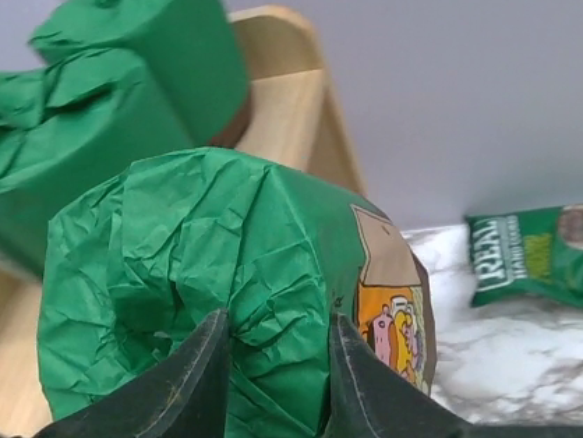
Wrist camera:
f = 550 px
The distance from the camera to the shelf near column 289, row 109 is 41.4 cm.
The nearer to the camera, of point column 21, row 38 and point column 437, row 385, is point column 21, row 38.
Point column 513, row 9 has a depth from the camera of 58.6 cm.
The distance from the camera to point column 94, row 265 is 15.9 cm.
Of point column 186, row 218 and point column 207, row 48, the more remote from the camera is point column 207, row 48.
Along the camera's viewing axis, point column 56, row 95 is 27.3 cm out.
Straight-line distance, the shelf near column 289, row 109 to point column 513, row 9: 32.6 cm.
